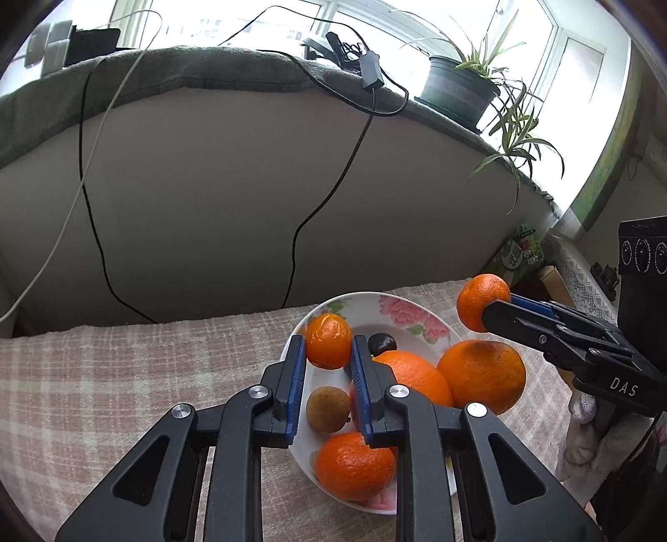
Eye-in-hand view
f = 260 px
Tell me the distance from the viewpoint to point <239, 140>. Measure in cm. 21.2 cm
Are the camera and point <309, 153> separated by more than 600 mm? no
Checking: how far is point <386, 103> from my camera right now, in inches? 9.3 in
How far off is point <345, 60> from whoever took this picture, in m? 0.276 m
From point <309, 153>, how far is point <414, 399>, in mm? 256 mm
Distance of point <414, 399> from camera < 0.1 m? yes
